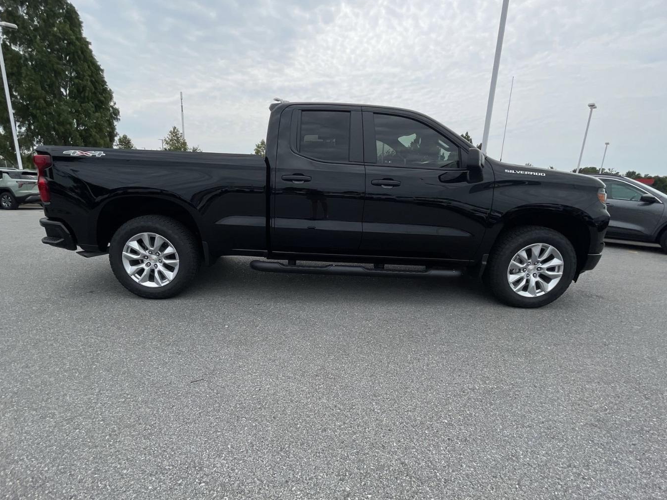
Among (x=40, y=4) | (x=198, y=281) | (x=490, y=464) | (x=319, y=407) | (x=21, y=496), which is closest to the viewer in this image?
(x=21, y=496)

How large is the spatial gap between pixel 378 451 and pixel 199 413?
3.35 feet

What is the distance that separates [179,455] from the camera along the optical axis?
1.76 m

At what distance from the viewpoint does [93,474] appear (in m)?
1.61

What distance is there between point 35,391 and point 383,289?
342 centimetres

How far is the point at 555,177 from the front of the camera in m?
4.07

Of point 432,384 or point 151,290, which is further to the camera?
point 151,290

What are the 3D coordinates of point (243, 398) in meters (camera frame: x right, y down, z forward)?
(-0.56, 0.92, 2.27)

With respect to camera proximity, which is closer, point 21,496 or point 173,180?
point 21,496

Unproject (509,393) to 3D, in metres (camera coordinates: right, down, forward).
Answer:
(1.14, 0.94, 2.52)

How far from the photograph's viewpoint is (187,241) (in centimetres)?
382

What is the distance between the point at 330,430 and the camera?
203cm

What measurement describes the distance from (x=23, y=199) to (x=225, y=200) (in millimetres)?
14321

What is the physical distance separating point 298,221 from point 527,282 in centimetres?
252

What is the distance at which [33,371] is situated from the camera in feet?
7.84

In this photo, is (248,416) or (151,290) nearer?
(248,416)

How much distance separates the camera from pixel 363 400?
2.33 metres

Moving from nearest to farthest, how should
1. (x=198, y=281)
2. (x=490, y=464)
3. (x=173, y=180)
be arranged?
(x=490, y=464) < (x=173, y=180) < (x=198, y=281)

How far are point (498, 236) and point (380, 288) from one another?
1.40m

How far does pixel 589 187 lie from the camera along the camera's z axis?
411 centimetres

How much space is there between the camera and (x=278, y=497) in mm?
1579

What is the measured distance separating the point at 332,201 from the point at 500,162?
1.83 m

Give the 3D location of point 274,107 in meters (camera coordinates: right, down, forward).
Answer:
(-0.64, -1.51, 4.08)
